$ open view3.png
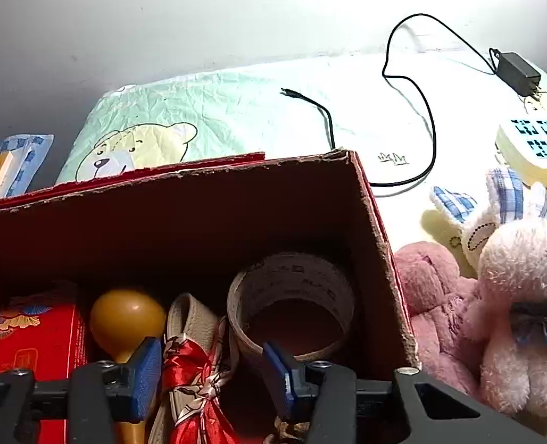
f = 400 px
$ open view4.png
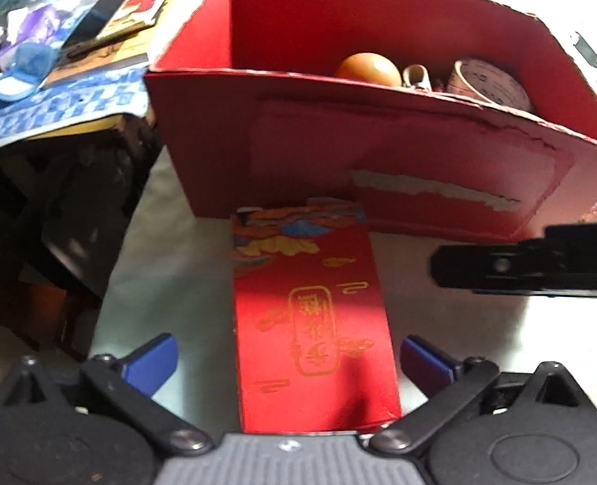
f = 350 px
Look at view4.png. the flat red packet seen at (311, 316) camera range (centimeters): 18.0
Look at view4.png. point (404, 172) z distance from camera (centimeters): 19.1
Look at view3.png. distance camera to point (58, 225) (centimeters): 24.1
